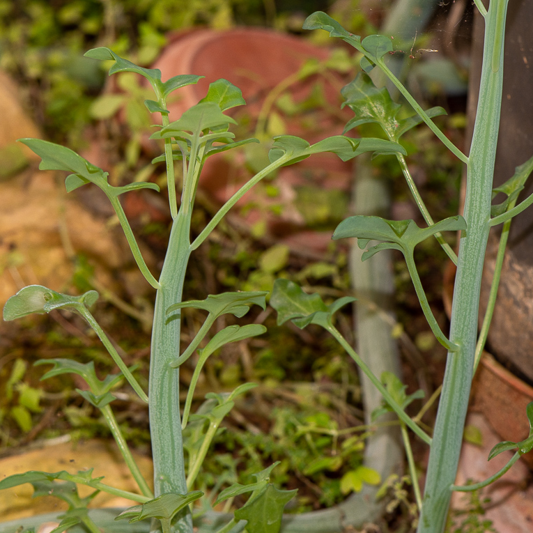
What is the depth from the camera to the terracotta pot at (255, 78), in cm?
154.2
